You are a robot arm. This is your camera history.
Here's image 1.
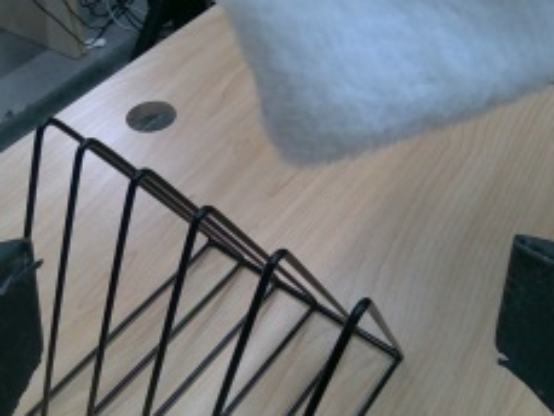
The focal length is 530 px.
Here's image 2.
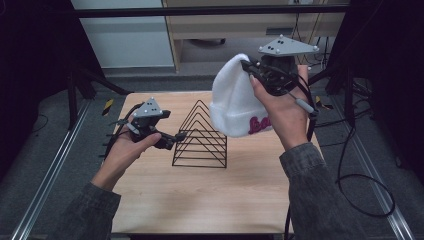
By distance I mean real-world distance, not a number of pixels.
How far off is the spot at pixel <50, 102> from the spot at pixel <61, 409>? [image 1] about 137.5 cm
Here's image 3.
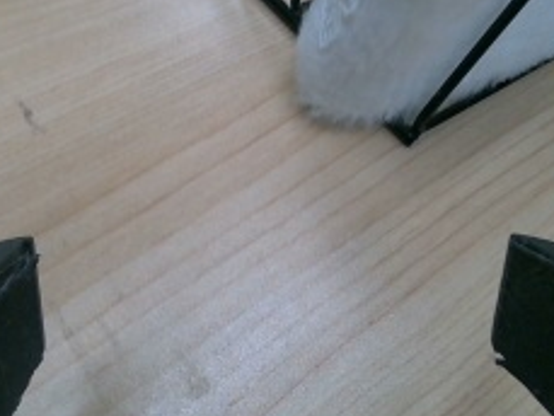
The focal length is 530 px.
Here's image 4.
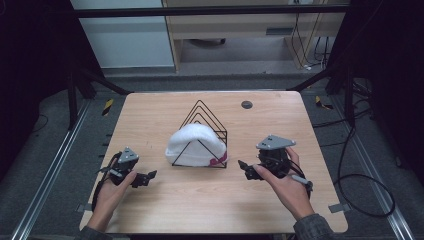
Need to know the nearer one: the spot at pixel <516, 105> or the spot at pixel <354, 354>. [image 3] the spot at pixel <354, 354>
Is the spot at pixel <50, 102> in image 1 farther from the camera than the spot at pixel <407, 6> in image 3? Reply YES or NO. YES
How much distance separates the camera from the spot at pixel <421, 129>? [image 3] about 16.8 cm
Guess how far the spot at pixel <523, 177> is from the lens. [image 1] about 45.8 cm
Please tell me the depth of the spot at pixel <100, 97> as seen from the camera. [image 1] about 52.7 cm
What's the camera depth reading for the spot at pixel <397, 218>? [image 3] about 15.7 cm
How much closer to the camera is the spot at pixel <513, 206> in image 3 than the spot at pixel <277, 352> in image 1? 17.5 cm
